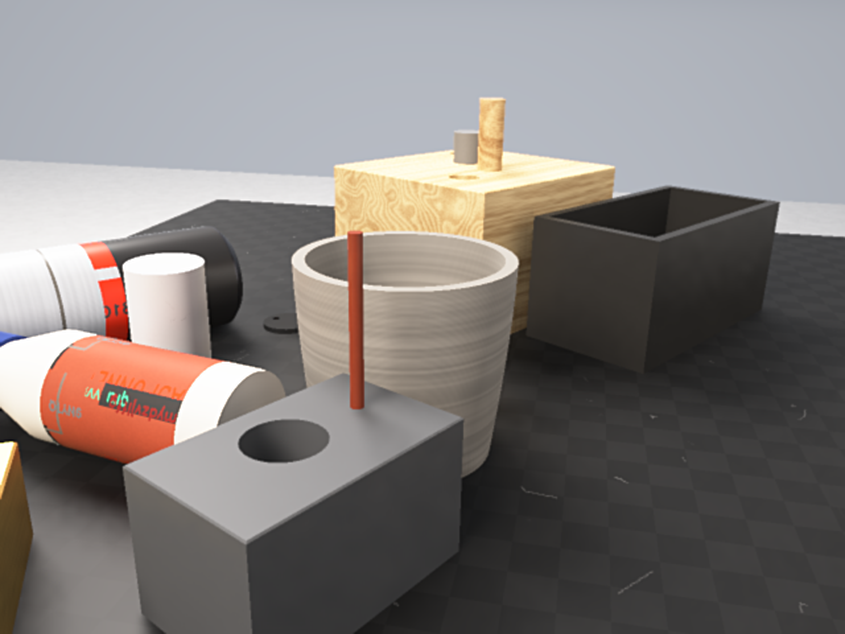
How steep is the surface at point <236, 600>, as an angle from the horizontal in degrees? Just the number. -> 90
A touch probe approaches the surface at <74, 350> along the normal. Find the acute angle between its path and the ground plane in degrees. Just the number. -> 71
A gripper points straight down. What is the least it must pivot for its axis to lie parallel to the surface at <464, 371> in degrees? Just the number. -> 5
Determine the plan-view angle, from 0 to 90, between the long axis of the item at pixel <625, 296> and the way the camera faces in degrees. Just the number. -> 44
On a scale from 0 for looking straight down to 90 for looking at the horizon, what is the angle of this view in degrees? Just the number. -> 70
